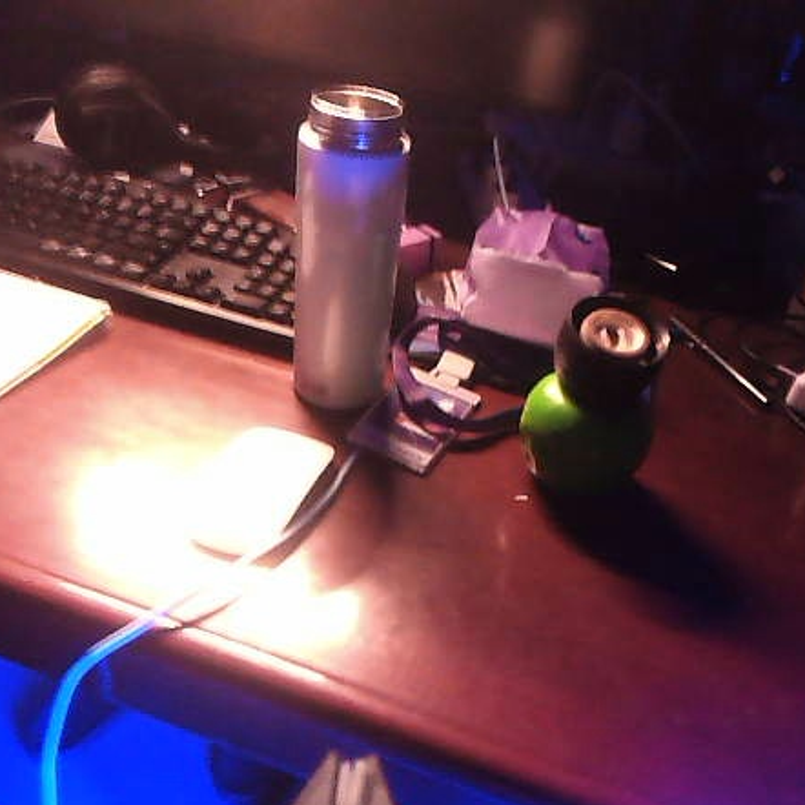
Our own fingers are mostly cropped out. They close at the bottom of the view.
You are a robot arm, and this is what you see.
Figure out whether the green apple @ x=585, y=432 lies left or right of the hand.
right
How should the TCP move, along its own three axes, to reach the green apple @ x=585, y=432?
9.6 centimetres to the right, then 15.4 centimetres down, then 36.6 centimetres forward
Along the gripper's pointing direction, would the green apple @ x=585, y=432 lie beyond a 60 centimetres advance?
No
